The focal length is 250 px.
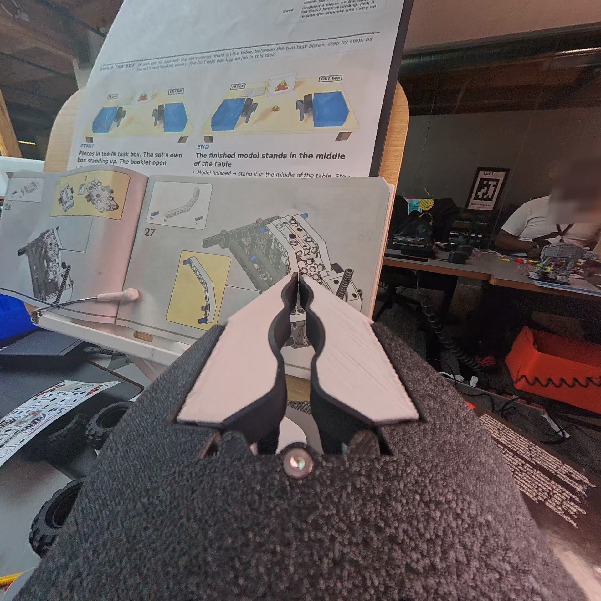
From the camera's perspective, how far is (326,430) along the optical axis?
0.248 feet

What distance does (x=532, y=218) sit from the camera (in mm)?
1665

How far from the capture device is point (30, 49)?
161.52 inches

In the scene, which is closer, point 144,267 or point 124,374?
point 144,267

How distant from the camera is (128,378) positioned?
0.381 metres

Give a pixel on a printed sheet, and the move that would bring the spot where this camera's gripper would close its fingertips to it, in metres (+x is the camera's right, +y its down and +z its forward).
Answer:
(240,88), offset (-0.046, -0.149, 0.041)

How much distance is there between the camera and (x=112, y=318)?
0.668 feet

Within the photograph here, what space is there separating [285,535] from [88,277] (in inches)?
9.26

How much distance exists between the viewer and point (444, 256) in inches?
57.11

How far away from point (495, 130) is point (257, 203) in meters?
3.602

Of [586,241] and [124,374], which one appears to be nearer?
[124,374]

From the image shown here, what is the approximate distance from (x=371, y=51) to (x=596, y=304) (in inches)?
61.68

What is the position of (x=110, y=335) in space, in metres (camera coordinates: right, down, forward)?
(-0.140, 0.026, 0.186)

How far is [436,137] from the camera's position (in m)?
2.824

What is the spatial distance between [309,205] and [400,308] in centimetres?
245.5

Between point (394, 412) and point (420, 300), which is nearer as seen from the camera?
point (394, 412)

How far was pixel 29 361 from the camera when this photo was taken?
385 millimetres

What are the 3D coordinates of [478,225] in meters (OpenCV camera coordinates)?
(1.377, -0.579, 1.954)
